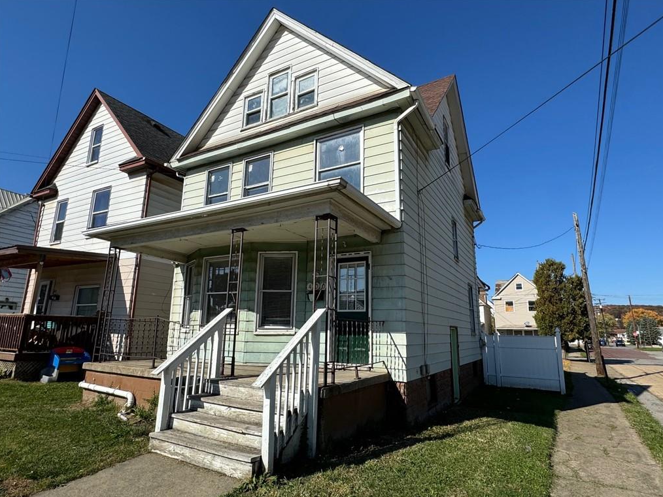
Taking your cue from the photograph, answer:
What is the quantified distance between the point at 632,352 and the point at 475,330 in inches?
1937

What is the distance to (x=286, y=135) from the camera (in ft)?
30.0

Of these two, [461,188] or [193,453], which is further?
[461,188]

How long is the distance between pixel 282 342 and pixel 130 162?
898 centimetres

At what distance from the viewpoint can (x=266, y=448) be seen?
13.3 feet

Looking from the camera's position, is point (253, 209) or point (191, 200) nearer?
point (253, 209)

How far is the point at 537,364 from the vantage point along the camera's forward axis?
13.4 m

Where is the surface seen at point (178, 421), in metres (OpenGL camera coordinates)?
(-2.06, -2.34, -5.09)

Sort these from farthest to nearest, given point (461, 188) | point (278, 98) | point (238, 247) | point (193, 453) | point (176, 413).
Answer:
point (461, 188) > point (278, 98) > point (238, 247) > point (176, 413) > point (193, 453)

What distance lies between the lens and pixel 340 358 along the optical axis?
7506 mm

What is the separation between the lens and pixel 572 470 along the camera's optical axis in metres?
5.37

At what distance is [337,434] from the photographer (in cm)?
519

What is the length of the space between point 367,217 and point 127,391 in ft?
17.7

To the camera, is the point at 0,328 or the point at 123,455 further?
the point at 0,328

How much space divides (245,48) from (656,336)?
101653 mm

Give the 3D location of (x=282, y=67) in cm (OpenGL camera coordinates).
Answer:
(-135, 495, -1029)

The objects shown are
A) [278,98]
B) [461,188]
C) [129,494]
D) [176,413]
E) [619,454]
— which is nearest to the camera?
[129,494]

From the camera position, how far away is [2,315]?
1079 cm

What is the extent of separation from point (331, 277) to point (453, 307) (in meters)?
6.39

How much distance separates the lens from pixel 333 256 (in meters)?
6.60

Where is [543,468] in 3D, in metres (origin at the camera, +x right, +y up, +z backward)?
(2.92, -3.03, -5.17)

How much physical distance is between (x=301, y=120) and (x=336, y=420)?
6.58 meters

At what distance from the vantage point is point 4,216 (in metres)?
18.2
